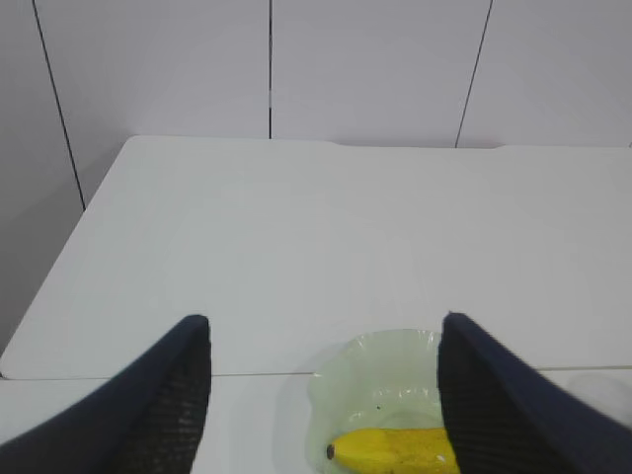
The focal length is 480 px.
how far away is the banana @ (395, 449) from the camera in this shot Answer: 41.3 centimeters.
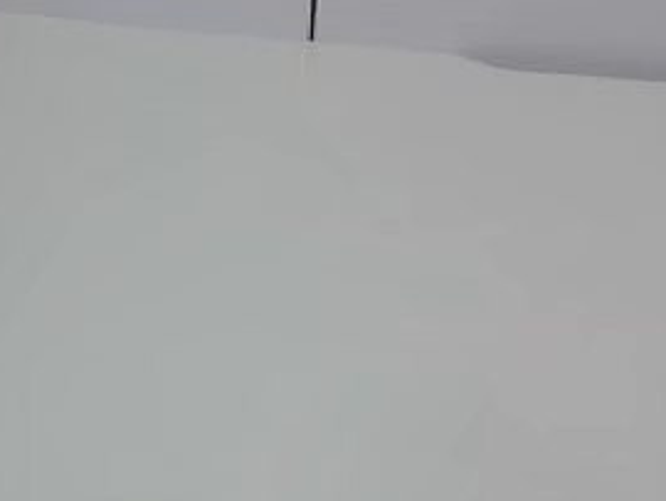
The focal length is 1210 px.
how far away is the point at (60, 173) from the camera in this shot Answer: 78.2 centimeters.
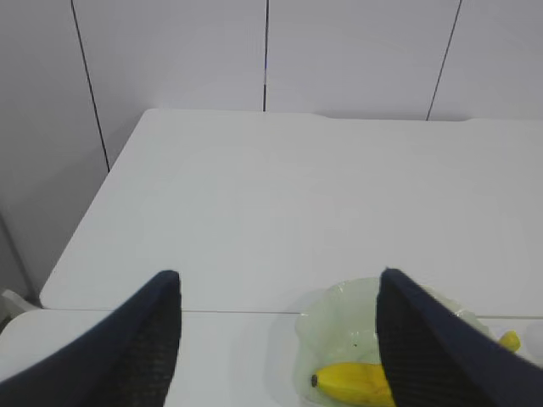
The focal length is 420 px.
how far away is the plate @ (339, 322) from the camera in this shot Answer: 47.9 centimeters.
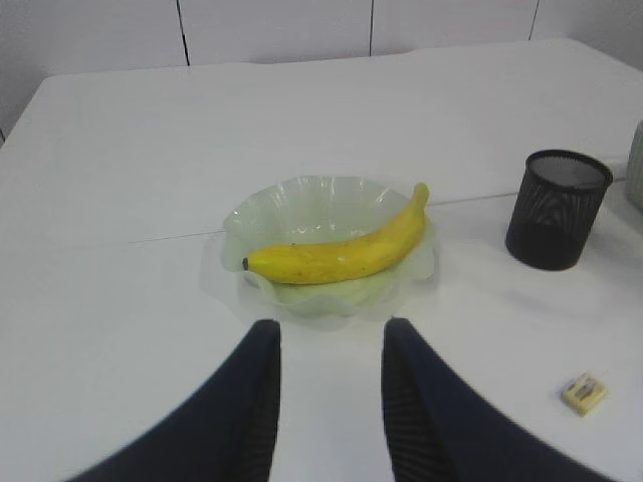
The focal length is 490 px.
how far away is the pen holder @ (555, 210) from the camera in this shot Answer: 49.6 centimeters.
